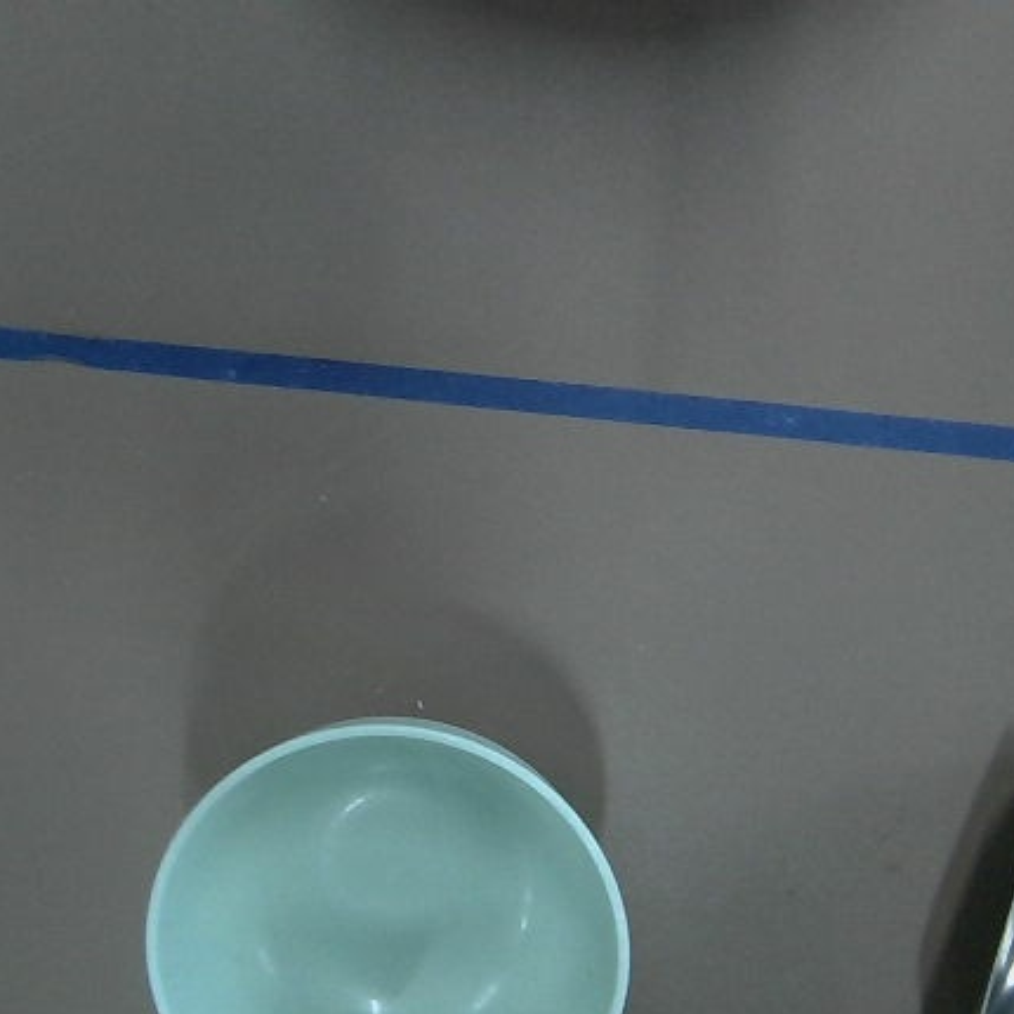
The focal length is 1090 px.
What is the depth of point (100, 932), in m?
0.371
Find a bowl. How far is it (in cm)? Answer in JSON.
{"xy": [387, 944], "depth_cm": 35.6}
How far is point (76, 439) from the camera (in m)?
0.340
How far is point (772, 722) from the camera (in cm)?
34.6
